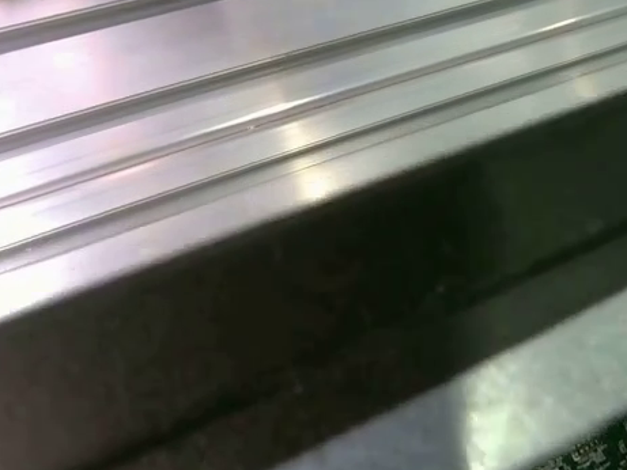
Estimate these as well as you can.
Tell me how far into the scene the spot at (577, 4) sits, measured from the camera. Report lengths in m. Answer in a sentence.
In this image, the depth of the spot at (577, 4) is roughly 0.267 m.
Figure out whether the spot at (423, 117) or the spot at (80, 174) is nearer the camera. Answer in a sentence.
Out of the spot at (80, 174) and the spot at (423, 117), closest to the camera is the spot at (80, 174).
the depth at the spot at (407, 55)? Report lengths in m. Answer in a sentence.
In camera coordinates, the spot at (407, 55) has a depth of 0.239 m.
